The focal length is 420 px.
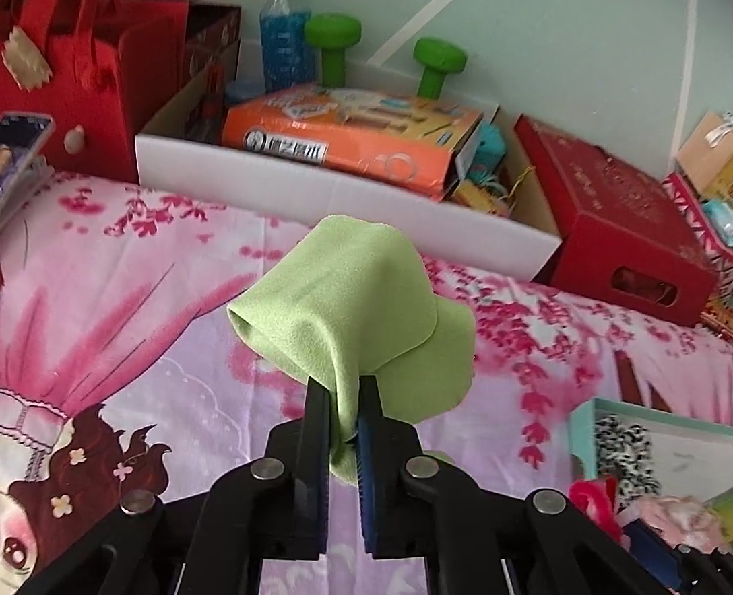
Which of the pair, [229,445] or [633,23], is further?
[633,23]

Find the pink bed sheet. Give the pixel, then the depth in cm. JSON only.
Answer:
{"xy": [102, 332], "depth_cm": 22.4}

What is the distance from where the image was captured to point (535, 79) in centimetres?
52.3

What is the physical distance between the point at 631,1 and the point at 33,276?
0.779 metres

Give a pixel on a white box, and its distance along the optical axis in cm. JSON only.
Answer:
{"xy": [325, 190], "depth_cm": 33.4}

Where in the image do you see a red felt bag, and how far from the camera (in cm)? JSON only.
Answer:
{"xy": [35, 76], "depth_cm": 25.3}

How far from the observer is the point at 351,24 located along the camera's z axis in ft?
1.407

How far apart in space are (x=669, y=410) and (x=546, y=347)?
16.3 centimetres

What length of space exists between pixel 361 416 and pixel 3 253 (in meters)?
0.314

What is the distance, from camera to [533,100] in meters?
0.550

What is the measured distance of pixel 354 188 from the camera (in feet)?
1.091

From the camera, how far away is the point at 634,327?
373 millimetres

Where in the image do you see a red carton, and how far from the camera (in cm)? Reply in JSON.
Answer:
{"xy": [621, 224], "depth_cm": 42.4}

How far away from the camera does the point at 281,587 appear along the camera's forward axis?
0.170 meters

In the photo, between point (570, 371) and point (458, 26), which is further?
point (458, 26)

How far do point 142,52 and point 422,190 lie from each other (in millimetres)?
273

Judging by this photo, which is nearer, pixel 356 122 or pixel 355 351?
pixel 355 351

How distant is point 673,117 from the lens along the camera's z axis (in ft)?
1.717

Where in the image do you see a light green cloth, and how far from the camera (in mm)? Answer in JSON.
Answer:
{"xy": [358, 305], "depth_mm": 119}

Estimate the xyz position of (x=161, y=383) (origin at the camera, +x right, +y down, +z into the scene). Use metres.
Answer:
(-0.120, 0.052, 0.219)

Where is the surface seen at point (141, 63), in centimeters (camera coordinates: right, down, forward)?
(-19.0, -20.2, 27.6)

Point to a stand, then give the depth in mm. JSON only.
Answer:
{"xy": [31, 184], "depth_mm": 274}

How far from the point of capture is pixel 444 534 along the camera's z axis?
59 mm
